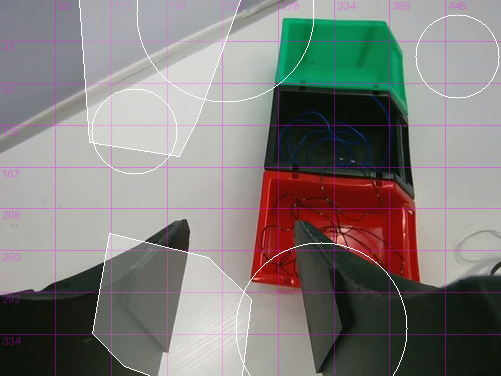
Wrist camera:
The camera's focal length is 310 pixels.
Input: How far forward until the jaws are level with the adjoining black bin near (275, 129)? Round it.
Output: 20 centimeters
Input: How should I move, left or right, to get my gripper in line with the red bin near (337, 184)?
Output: right
